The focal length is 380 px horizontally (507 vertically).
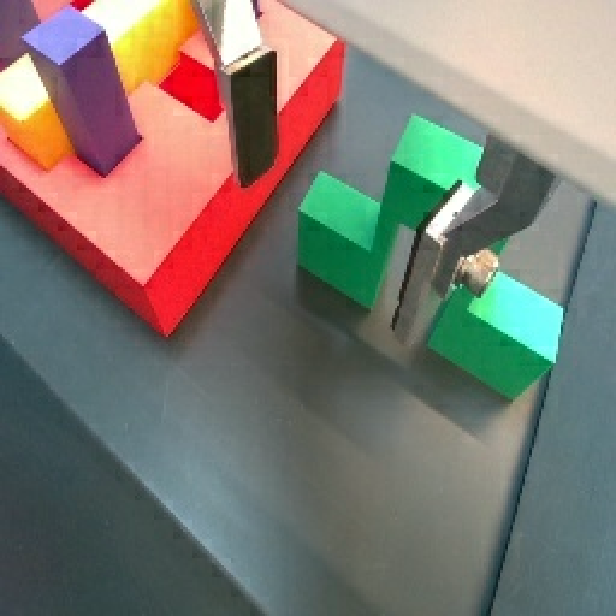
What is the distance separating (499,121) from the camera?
0.204 ft

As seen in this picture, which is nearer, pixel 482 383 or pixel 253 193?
pixel 482 383

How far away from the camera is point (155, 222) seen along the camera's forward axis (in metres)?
0.220

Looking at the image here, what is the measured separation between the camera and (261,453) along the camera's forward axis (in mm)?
223

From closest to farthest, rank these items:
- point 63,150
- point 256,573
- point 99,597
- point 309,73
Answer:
1. point 99,597
2. point 256,573
3. point 63,150
4. point 309,73

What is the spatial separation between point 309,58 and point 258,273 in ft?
0.421

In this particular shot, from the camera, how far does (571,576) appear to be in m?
0.178

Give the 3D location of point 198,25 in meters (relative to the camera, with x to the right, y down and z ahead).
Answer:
(-0.081, -0.169, 0.295)

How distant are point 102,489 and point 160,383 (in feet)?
0.213

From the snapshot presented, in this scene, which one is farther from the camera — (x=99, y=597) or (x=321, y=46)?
(x=321, y=46)

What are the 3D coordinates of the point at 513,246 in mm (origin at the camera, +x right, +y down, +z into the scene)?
(164, -37, 287)

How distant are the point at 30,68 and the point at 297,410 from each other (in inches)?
8.87

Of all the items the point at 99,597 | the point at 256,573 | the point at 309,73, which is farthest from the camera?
the point at 309,73

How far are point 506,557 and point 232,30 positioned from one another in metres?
0.230

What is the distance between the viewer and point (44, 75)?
204 millimetres

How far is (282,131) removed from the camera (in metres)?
0.276

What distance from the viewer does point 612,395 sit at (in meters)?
0.212

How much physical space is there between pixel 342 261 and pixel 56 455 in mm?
177

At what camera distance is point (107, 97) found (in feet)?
0.707

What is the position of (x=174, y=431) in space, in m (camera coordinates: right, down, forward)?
(-0.076, 0.055, 0.227)

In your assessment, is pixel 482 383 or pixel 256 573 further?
pixel 482 383

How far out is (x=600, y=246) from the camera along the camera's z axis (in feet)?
0.894

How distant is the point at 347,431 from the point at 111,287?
17.1 cm
